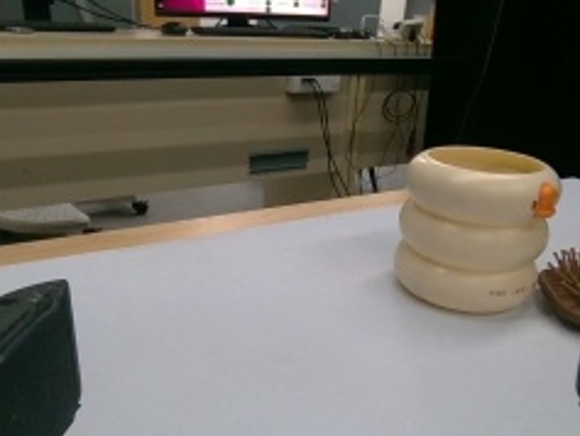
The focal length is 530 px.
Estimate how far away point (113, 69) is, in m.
1.074
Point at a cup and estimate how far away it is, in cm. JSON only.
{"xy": [478, 226], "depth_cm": 34.2}
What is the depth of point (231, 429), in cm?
26.0
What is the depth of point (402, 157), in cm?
191.1
